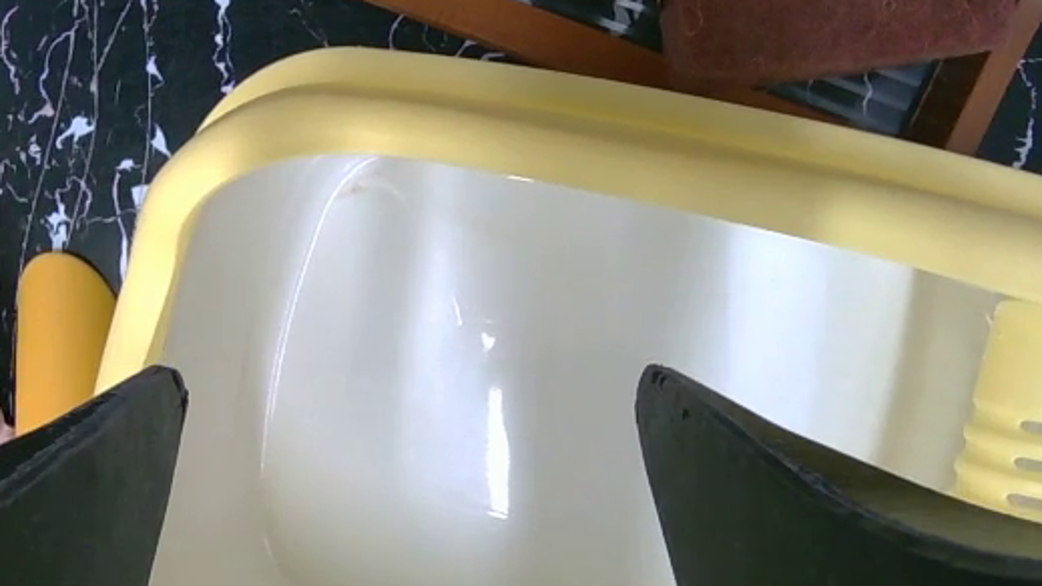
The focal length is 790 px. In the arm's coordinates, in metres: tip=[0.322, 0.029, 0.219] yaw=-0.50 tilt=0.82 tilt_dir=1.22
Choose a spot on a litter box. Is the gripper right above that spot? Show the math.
Litter box: pixel (410, 267)
Where the gripper would land: (493, 303)
Gap right in the image ~ -0.036 m
Gap up in the image ~ 0.016 m
Image right, in the arm's axes = (cos(yaw), sin(yaw)) = (cos(-0.50), sin(-0.50)) = (0.878, -0.479)
Image up, in the arm's axes = (-sin(yaw), cos(yaw)) = (0.479, 0.878)
Move = gap right * image right + gap up * image up = -0.036 * (0.878, -0.479) + 0.016 * (0.479, 0.878) = (-0.024, 0.031) m
Goal = tip + move = (0.322, 0.029) + (-0.024, 0.031) = (0.298, 0.060) m
Length of the move = sqrt((-0.024)**2 + 0.031**2) = 0.039 m
Lined up (within 0.02 m)? 0.039 >= 0.02, so no
